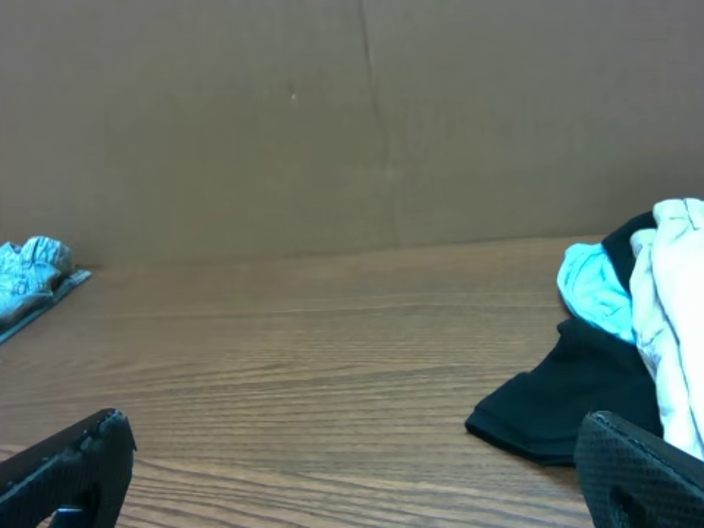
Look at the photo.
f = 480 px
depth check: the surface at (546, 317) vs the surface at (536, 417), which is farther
I'd go with the surface at (546, 317).
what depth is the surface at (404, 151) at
The depth is 58 cm.
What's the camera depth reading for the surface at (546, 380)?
35 cm.
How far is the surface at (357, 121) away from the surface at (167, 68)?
roughly 25 cm
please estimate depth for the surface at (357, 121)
About 58 cm.
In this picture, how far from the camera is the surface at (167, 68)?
Depth: 60 cm.
